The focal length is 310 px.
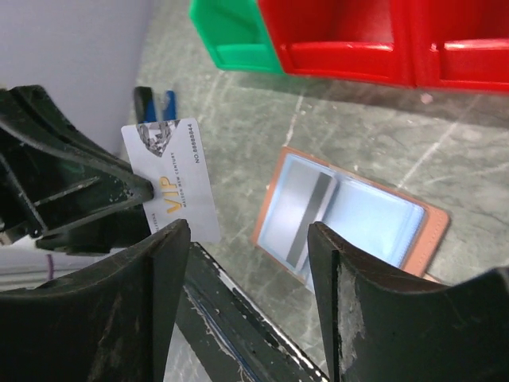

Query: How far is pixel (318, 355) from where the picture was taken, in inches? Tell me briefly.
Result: Its depth is about 10.1 inches.
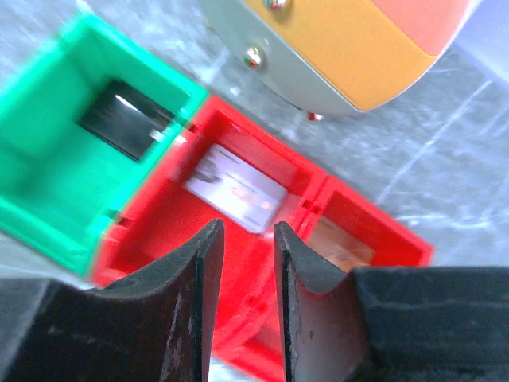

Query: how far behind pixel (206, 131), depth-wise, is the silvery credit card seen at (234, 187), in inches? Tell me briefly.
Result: Close to 1.7 inches.
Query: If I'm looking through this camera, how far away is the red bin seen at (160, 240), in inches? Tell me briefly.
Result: I'd estimate 11.8 inches.
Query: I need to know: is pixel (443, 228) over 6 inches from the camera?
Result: yes
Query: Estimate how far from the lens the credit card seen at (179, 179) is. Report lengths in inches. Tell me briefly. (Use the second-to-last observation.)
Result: Its depth is about 8.1 inches.
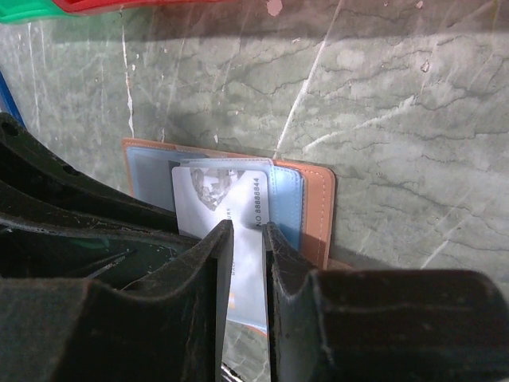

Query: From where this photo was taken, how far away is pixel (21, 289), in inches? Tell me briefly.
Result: Roughly 1.3 inches from the viewpoint.
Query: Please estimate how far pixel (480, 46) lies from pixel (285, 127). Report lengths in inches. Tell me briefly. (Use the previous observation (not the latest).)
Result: Estimated: 12.0 inches.
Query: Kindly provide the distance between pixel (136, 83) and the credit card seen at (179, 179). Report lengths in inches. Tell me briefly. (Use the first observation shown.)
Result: Around 22.1 inches.
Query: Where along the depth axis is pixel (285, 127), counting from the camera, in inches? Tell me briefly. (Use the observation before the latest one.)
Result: I'd estimate 13.9 inches.
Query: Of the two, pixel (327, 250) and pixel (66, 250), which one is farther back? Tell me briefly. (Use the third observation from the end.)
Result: Looks like pixel (66, 250).
